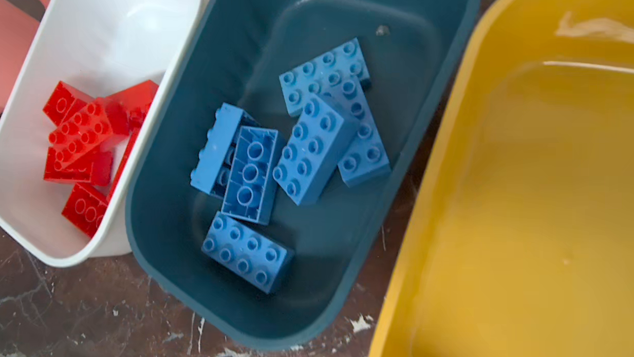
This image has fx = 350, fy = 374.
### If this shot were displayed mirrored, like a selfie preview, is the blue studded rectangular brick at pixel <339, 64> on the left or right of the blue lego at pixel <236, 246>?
Left

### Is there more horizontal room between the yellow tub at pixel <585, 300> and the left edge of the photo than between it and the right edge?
Yes

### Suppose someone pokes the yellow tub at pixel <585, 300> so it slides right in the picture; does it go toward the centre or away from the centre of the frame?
Away from the centre

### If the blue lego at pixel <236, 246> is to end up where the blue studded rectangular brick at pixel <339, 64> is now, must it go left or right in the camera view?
Right

